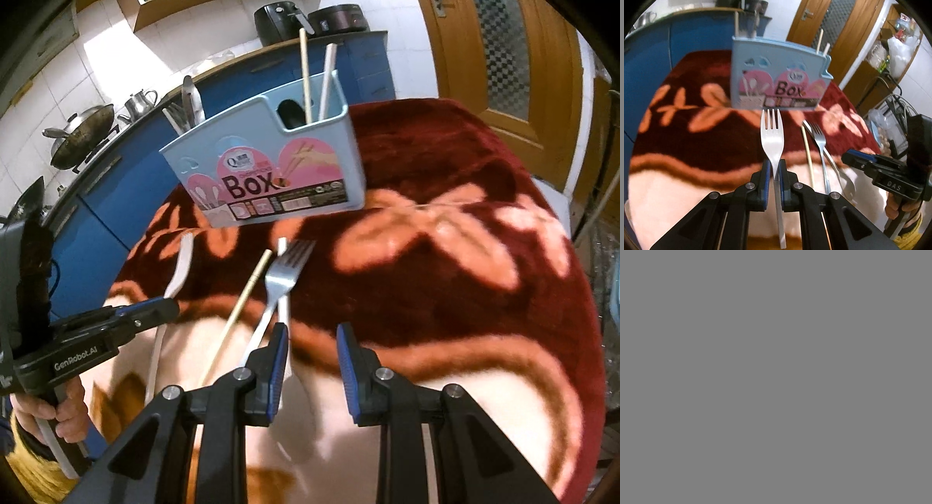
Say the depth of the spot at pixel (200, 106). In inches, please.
8.0
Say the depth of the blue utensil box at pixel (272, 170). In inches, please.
7.4
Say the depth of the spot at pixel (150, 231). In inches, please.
13.9
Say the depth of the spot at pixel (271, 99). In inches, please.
7.4
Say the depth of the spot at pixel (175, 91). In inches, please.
17.9
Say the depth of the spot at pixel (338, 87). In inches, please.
6.1
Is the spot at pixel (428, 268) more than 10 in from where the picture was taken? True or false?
False
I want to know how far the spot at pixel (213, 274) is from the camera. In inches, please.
8.3
